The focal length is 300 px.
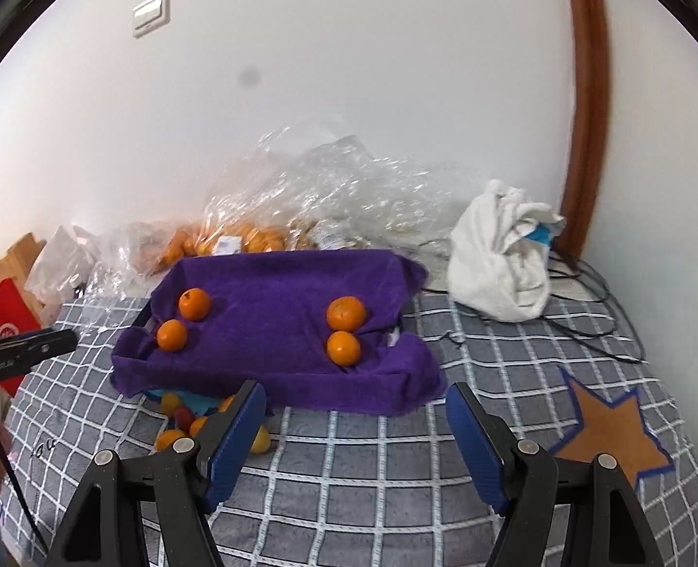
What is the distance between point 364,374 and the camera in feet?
0.778

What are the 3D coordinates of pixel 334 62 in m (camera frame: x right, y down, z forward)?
(-0.025, -0.363, 0.391)

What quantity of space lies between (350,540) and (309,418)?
4.53 inches

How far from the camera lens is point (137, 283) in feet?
1.333

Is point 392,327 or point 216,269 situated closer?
point 392,327

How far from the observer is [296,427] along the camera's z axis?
237 mm

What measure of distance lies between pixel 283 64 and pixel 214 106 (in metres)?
0.141

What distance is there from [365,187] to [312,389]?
320 millimetres

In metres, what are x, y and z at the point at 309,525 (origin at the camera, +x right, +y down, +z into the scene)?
(-0.030, 0.172, 0.162)

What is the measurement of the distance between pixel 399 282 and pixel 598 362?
0.265 metres

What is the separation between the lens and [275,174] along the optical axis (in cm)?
47.6

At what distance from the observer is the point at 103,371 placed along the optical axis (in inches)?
11.02

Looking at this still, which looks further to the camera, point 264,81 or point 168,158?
point 168,158

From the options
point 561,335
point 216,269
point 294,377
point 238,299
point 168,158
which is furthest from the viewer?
point 168,158

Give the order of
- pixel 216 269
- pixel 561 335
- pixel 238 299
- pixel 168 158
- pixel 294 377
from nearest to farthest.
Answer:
1. pixel 294 377
2. pixel 561 335
3. pixel 238 299
4. pixel 216 269
5. pixel 168 158

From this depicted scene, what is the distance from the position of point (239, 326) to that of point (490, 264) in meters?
0.298

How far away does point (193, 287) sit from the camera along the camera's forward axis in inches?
15.97

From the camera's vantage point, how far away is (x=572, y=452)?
0.174 metres

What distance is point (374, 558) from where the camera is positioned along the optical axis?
0.452 ft

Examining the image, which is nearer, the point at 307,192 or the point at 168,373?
the point at 168,373

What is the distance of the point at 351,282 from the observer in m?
0.391

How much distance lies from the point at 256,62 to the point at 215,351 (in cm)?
45.9

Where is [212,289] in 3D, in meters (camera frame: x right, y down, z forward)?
(-0.199, 0.005, 0.405)
